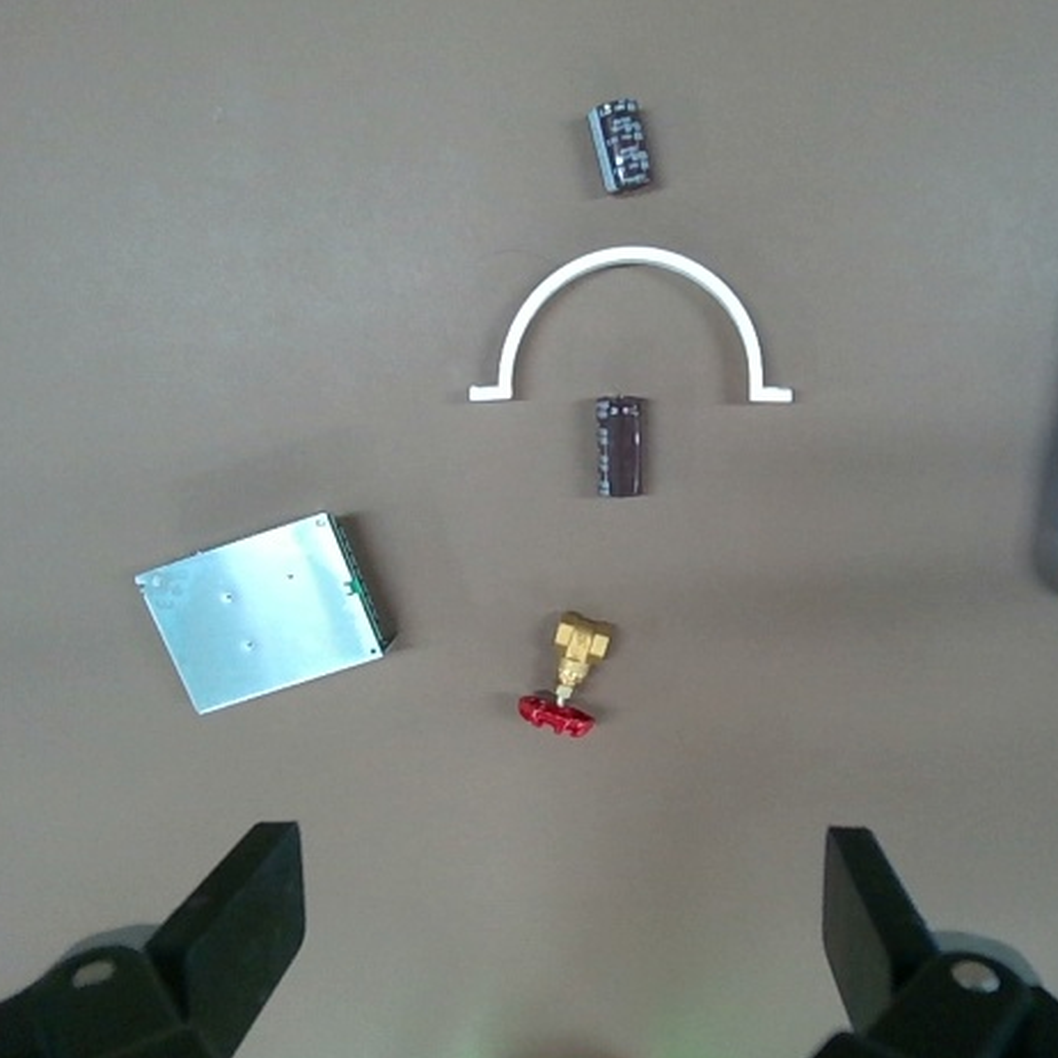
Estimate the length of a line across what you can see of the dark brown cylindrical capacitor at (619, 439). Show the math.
Actual size ≈ 6.1 cm
Endpoints: (619, 397), (619, 495)
Size in the image = 495 - 397 = 98 px
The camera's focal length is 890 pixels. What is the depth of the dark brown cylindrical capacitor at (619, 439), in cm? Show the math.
Distance from the camera = focal length * actual size / size in the image = 890 * 6.1 / 98 = 55.4 cm
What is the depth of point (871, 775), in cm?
62.4
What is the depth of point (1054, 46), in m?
0.53
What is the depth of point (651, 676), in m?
0.61
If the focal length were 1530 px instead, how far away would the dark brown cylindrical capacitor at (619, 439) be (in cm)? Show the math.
Distance from the camera = focal length * actual size / size in the image = 1530 * 6.1 / 98 = 95.2 cm
